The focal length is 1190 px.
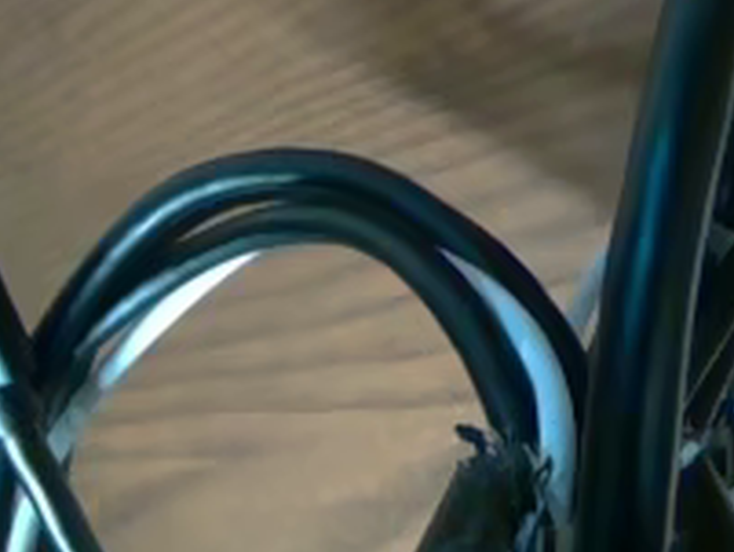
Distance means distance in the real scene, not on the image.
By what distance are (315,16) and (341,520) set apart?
11.5 cm

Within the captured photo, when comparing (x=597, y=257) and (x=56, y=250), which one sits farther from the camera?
(x=56, y=250)

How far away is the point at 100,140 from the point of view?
26.5 cm

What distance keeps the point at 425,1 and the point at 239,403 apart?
0.115m

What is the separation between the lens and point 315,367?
250 mm

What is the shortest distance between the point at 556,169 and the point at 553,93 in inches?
0.51

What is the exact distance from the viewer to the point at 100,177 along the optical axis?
27.1cm

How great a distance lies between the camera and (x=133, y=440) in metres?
0.309

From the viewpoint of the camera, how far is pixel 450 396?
22.7 cm

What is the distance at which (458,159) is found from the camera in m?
0.201

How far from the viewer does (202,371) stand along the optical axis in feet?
0.909

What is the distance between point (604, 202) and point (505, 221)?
0.021 metres

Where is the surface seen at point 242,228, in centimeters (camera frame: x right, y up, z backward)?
(-1.3, 0.5, -13.2)

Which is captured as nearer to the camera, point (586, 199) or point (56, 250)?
point (586, 199)

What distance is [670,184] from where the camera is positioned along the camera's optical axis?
0.077m

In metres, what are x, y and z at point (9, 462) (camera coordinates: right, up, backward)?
(-0.037, -0.019, -0.137)

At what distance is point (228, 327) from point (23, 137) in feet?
0.221

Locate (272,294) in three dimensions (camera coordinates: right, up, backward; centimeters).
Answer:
(-1.8, -0.3, -24.9)

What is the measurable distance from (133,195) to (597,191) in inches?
4.63

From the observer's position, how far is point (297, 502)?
275mm
